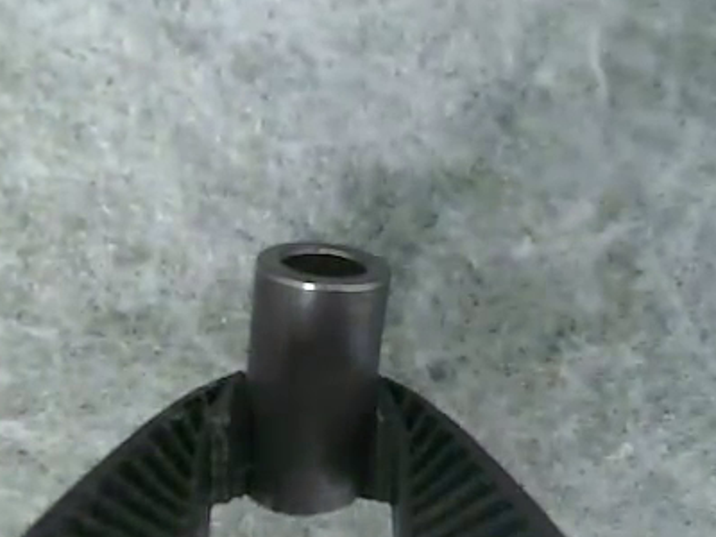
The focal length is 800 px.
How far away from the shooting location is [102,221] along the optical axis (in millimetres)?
131

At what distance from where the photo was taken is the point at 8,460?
5.35 inches

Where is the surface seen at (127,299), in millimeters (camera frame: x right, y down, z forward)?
(-38, 5, 134)

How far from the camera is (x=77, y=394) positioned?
5.32 inches

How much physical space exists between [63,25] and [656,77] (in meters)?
0.095

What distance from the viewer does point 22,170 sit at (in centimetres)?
12.9

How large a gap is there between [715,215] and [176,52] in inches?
3.69

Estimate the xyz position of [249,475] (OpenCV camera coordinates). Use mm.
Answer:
(-16, 31, 119)

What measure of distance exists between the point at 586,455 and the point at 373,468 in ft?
0.152

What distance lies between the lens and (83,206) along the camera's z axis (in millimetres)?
131

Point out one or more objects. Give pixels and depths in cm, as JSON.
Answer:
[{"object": "dark sleeve", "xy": [314, 344], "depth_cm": 11.1}]

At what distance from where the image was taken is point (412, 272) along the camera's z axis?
136 mm

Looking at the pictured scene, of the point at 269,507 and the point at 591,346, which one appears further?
the point at 591,346

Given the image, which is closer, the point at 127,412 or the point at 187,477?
the point at 187,477

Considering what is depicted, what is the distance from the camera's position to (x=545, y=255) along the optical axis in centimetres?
13.7

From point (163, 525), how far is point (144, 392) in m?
0.044

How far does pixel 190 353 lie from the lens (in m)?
0.136
